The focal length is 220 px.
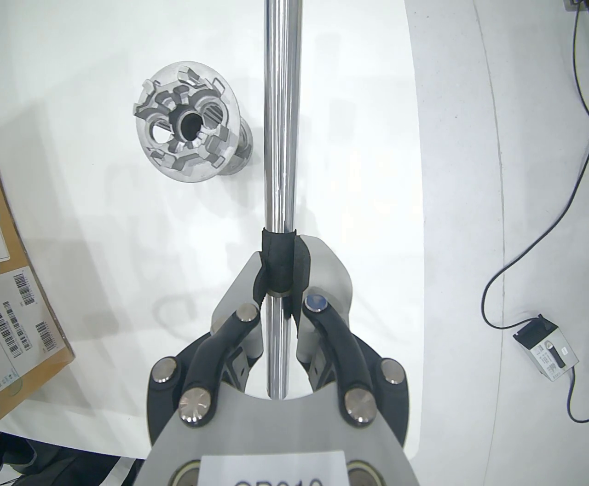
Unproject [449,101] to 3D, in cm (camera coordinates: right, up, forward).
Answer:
(47.8, 43.0, 59.0)

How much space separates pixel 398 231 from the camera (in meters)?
0.169

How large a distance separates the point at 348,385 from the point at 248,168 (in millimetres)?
155

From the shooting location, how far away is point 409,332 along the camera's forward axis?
0.189 m

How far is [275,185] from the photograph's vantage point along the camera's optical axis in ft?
0.338

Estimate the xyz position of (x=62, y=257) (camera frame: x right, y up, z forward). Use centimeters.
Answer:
(-22.4, -0.7, 21.7)

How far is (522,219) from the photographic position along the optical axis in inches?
25.09

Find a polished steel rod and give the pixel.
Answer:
[281, 115]

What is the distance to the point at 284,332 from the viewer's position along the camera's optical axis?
0.442 ft

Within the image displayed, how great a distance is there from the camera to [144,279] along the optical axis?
8.39 inches

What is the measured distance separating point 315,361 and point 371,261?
0.117 metres

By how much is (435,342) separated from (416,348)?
0.736 meters

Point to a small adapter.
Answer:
[545,348]

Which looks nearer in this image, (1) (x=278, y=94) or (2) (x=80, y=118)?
(1) (x=278, y=94)

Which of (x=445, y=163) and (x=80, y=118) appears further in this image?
(x=445, y=163)

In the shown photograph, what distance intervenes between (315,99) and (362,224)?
9.8 cm

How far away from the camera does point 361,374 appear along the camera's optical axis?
0.063 meters

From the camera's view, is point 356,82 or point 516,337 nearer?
point 356,82

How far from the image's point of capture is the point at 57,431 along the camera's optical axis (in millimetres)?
313
